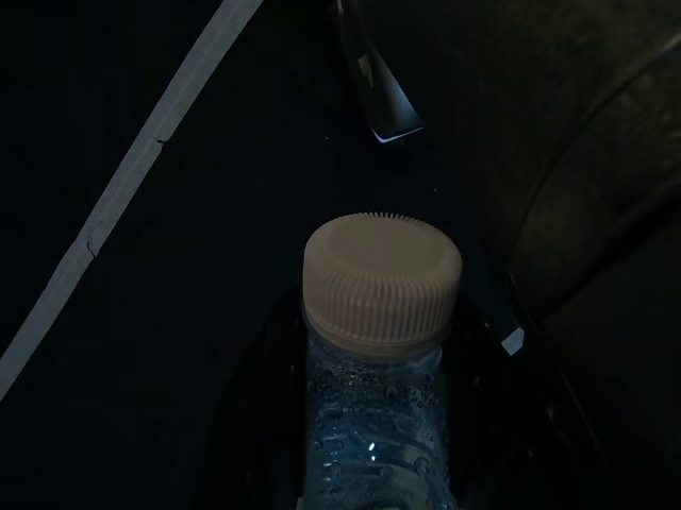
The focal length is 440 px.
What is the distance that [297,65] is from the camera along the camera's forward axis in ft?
1.270

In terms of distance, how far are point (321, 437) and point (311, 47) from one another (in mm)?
378

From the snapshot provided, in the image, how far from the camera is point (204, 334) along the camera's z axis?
1.340ft

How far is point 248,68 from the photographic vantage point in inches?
15.35

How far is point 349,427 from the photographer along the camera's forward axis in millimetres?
75

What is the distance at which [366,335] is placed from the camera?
0.233ft

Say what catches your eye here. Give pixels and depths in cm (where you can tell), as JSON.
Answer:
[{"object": "ribbed white cap", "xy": [382, 277], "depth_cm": 7.0}, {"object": "clear water bottle", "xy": [376, 424]}]

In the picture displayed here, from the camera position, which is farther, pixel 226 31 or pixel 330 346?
pixel 226 31

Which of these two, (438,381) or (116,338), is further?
(116,338)

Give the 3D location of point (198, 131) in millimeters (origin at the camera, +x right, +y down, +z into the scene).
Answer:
(-133, -112, 394)

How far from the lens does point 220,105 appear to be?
0.391 meters

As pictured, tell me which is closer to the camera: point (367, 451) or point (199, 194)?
point (367, 451)

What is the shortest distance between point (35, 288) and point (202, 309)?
17.2 cm

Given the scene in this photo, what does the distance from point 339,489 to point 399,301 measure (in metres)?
0.036

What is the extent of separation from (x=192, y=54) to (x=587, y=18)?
0.372 m

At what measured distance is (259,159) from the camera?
39.1cm

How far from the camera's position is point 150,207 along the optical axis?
1.313ft

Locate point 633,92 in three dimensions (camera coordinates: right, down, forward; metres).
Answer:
(0.065, -0.036, 0.097)
